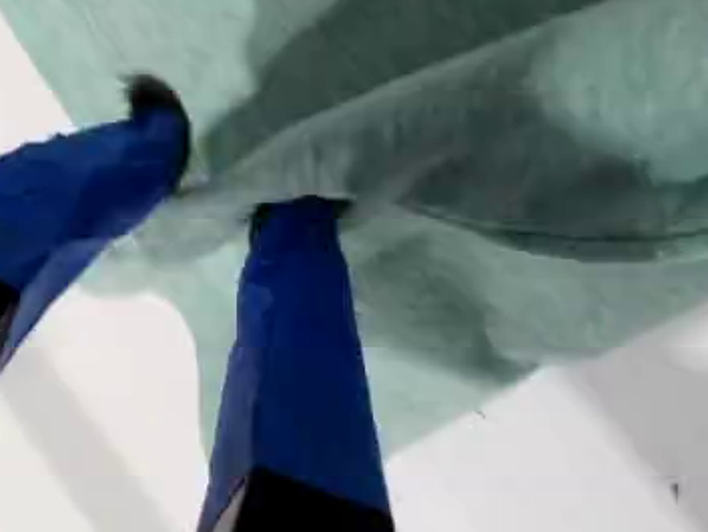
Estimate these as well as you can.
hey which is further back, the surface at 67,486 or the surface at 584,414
The surface at 67,486 is deeper.

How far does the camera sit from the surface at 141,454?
About 0.298 m from the camera.

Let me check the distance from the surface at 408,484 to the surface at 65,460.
Roughly 0.143 m.

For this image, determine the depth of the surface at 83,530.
About 0.336 m.

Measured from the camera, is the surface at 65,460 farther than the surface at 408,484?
Yes.

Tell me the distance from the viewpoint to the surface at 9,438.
0.345 m from the camera.

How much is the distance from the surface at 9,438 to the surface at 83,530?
That's roughly 0.043 m.

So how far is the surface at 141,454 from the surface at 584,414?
roughly 0.150 m

